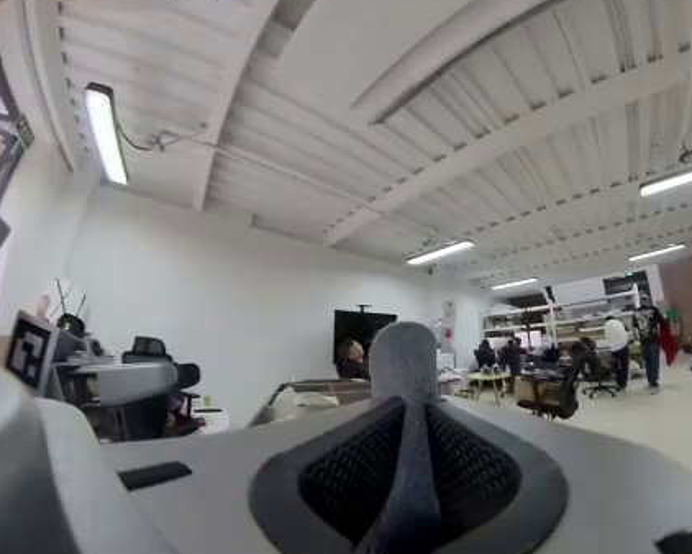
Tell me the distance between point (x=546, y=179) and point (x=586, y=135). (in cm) around 72.8 centimeters
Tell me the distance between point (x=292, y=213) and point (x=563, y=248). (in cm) around 463.9 centimeters
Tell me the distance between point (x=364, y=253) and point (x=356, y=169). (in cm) around 226.1 centimeters
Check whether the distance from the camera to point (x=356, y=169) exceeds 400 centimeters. no
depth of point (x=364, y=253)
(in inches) around 177.4 inches
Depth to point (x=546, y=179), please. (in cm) around 197.6 centimeters
